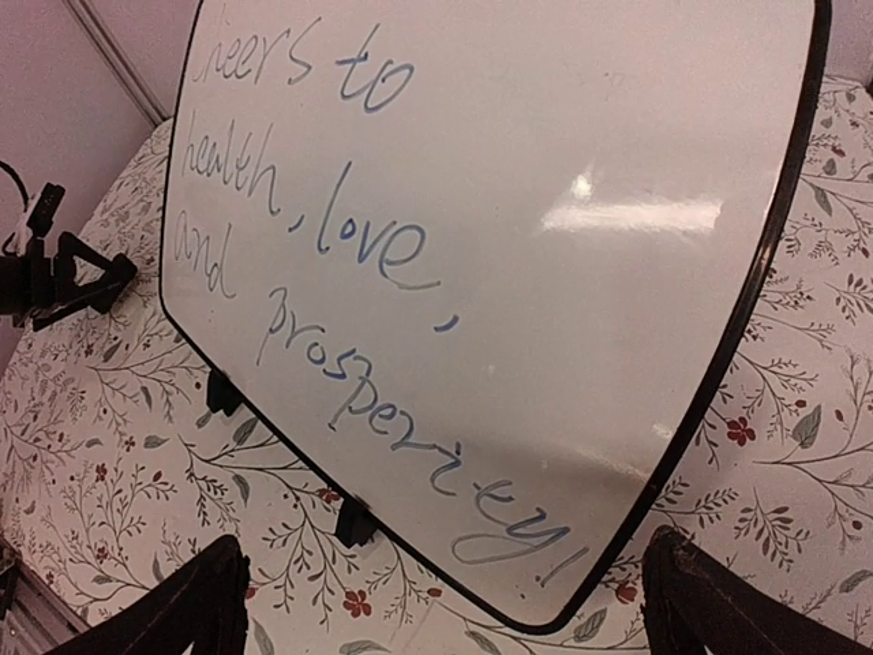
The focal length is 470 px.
> To protect a centred gripper from the floral cloth near (126,476), on which side should a bumper pad go, left or right? Format: JSON
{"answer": "left"}
> To find the floral cloth near (126,476) in a copy of this photo rotated 180 degrees, should you look on the left or right? Format: JSON
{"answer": "right"}
